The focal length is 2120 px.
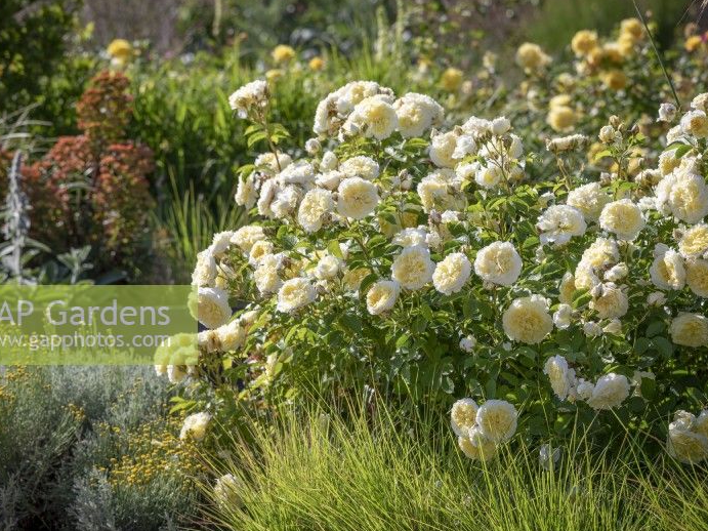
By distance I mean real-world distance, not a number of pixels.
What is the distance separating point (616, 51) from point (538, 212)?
20.9 feet

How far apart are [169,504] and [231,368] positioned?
2.64ft

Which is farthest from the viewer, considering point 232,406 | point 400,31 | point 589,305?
point 400,31

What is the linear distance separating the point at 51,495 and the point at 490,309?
4.91 feet

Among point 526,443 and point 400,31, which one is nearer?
point 526,443

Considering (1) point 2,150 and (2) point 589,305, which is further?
(1) point 2,150

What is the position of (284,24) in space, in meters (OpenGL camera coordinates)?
(-0.87, 3.01, -26.48)

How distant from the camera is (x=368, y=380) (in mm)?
6365

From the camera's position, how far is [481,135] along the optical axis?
590 cm

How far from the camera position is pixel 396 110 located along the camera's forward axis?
6.41m

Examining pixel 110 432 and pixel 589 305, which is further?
pixel 110 432

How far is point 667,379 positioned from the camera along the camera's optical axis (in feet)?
19.3

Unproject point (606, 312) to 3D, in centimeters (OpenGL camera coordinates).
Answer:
(63, -12, -530)

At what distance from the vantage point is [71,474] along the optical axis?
6.38m

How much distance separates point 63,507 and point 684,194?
2.10m

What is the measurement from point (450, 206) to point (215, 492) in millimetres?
1110

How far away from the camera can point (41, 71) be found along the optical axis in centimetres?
1265

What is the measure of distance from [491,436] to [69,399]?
2.19 meters

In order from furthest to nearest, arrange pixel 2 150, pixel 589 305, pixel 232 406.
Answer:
pixel 2 150 → pixel 232 406 → pixel 589 305

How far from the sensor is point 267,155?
6.99 metres

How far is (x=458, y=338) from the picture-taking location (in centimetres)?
594

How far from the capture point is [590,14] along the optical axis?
18682mm

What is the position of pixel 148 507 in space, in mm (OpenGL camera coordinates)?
(-580, -682, -5976)
